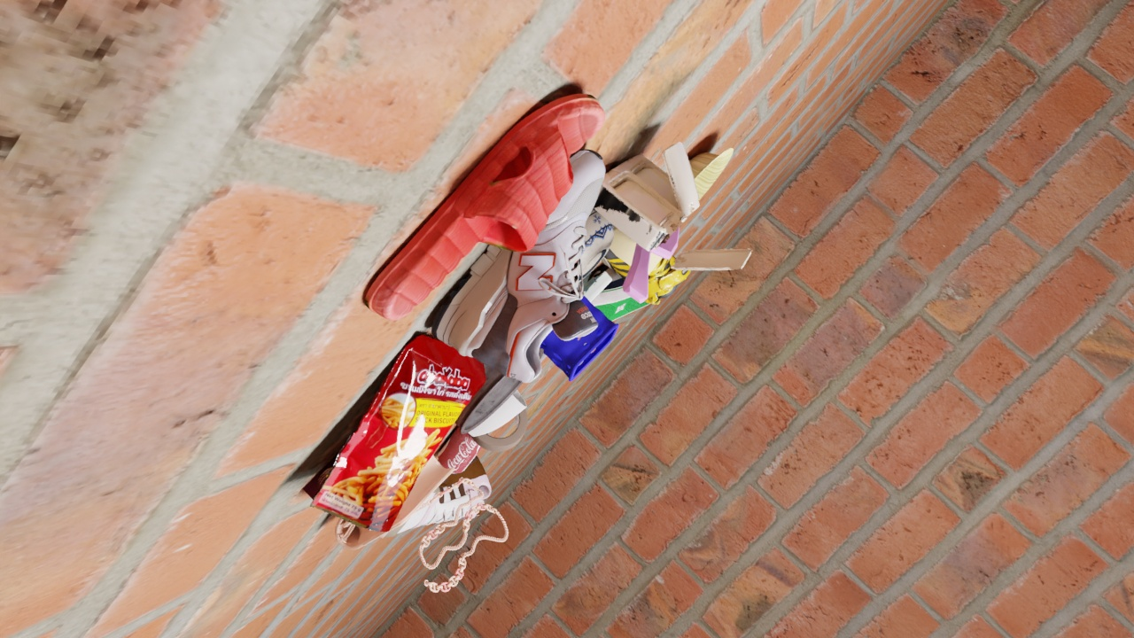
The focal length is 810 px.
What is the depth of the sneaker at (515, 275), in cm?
78.4
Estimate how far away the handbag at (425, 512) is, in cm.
110.7
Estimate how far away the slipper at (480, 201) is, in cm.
64.4
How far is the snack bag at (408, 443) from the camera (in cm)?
85.3
